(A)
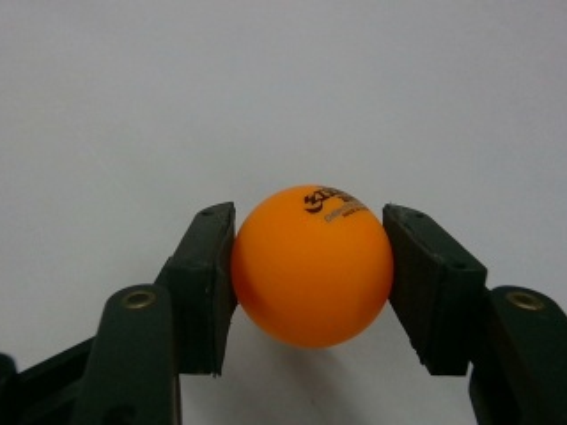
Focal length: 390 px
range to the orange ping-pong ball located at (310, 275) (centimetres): 6.4
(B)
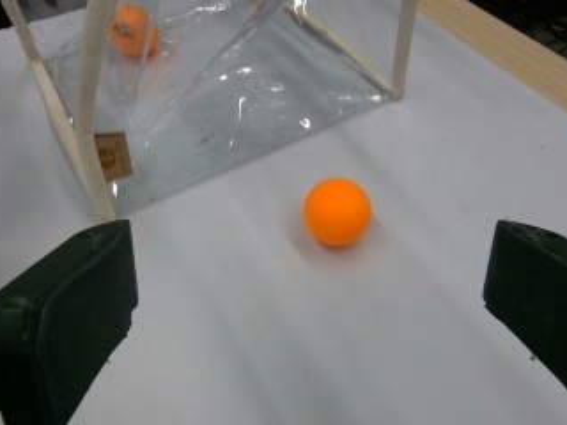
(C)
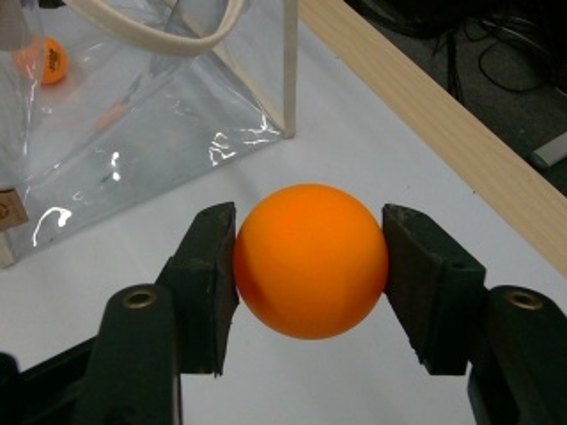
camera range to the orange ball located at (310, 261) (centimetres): 8.0
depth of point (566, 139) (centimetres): 126.2
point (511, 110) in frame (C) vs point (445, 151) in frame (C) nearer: point (445, 151) in frame (C)
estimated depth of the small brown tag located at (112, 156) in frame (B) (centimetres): 22.9
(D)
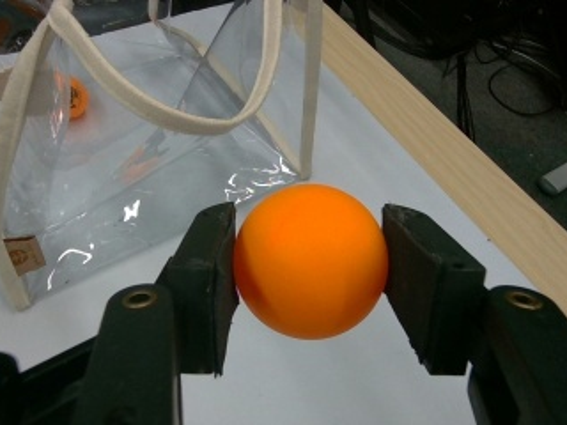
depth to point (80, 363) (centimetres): 6.6
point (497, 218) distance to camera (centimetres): 37.5
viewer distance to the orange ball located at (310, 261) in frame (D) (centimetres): 8.0
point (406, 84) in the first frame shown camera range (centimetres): 20.0
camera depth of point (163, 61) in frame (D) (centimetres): 40.9
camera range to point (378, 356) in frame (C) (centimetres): 26.0
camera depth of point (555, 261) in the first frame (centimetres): 15.9
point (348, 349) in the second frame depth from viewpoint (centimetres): 20.4
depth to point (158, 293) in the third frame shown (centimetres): 6.9
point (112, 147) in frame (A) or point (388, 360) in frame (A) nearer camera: point (388, 360) in frame (A)
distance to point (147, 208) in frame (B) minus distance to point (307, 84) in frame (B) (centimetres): -7.3
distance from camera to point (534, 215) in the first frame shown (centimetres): 16.9
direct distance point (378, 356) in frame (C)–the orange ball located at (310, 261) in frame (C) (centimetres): 20.8
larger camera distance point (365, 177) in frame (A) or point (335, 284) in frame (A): point (365, 177) in frame (A)
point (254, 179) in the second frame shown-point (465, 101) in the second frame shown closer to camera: point (254, 179) in the second frame shown
